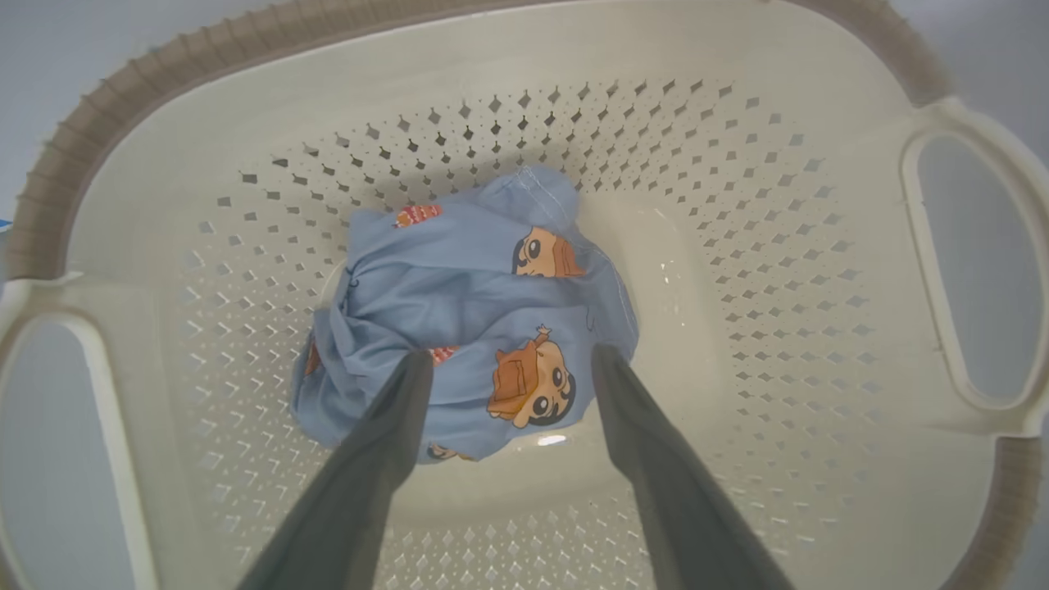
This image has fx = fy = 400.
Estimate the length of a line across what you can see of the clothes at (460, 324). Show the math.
Real size ≈ 17.6 cm
Edges: (293, 370), (622, 280)
Size in pixels = √((622 - 293)² + (370 - 280)²) = 341 px
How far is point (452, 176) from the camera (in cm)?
20.2
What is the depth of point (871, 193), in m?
0.15
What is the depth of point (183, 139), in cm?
12.3
